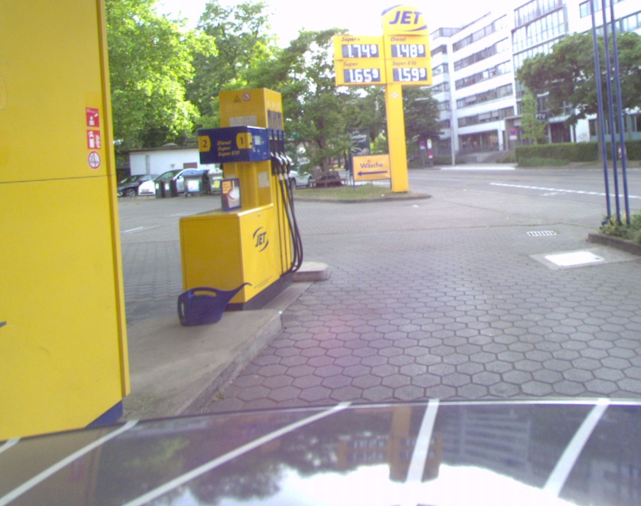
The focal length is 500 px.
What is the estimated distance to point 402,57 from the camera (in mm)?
19568

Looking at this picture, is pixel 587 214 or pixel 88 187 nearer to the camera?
pixel 88 187

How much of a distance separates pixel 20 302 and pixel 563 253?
725 cm

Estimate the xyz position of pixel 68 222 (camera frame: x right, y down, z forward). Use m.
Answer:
(-1.19, -0.18, 2.86)

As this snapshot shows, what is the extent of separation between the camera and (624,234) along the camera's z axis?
7.22 meters

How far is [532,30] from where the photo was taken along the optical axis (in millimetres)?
53007

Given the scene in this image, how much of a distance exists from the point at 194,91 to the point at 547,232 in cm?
6399

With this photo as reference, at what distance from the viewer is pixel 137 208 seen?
25.3m

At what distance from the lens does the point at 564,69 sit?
28.8 meters

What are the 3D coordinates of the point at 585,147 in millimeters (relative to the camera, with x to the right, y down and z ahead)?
(21943, -8242, 37494)

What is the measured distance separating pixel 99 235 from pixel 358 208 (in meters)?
15.5

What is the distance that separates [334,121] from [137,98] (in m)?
17.9

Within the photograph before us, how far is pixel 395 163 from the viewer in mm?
20349

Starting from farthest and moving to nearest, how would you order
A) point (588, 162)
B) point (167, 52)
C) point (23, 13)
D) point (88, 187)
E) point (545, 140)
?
point (545, 140), point (167, 52), point (588, 162), point (88, 187), point (23, 13)

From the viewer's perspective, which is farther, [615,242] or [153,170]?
[153,170]

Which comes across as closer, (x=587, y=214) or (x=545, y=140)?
(x=587, y=214)

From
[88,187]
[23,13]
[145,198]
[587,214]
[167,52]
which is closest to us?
[23,13]

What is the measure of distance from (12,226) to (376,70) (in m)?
18.8

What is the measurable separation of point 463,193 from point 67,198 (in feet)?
66.8

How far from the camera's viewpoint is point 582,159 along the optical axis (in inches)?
1509

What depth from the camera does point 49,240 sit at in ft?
9.01

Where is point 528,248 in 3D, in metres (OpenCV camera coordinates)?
(3.66, 0.00, 8.44)

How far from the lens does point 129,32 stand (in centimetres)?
3840
